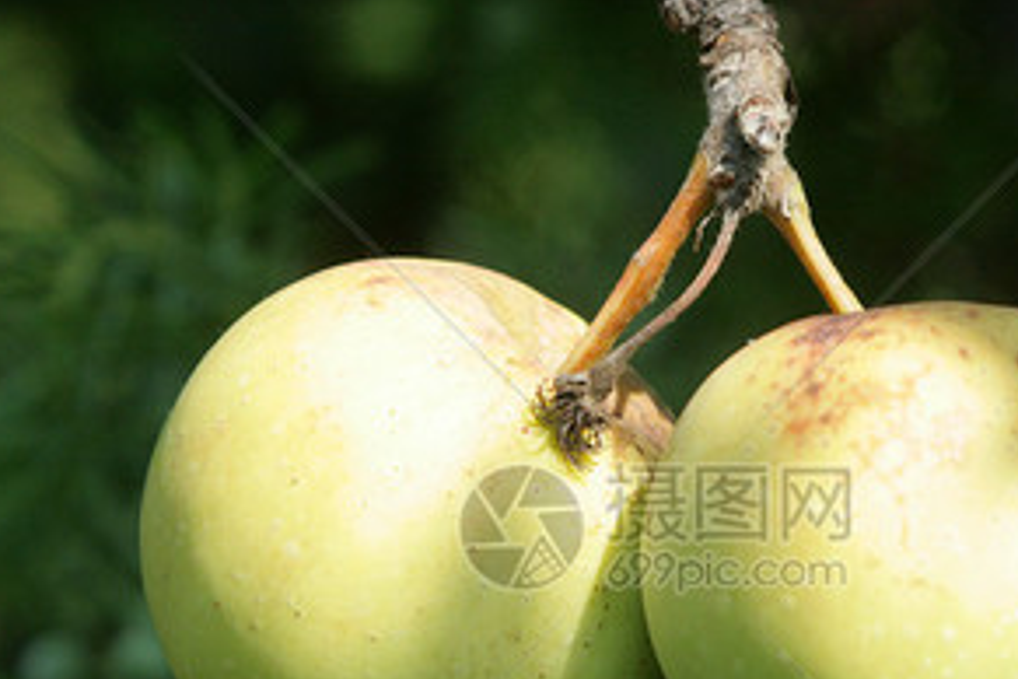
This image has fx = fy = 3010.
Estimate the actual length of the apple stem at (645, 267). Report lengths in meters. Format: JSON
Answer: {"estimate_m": 0.026}
